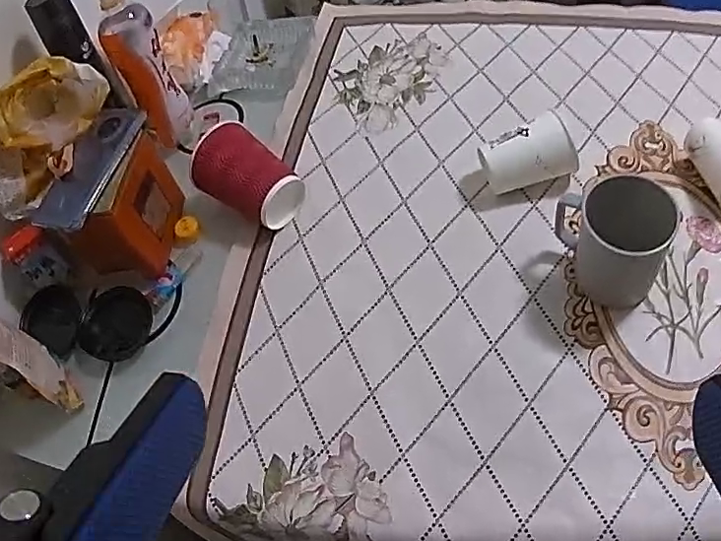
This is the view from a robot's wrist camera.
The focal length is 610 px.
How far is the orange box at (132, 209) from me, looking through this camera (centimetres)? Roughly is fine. 55
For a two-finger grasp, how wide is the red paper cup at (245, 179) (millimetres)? 74
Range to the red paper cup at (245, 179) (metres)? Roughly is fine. 0.59
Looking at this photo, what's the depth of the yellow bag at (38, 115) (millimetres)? 539
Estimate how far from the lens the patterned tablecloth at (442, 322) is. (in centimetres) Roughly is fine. 55
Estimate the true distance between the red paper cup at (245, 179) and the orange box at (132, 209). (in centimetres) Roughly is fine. 12
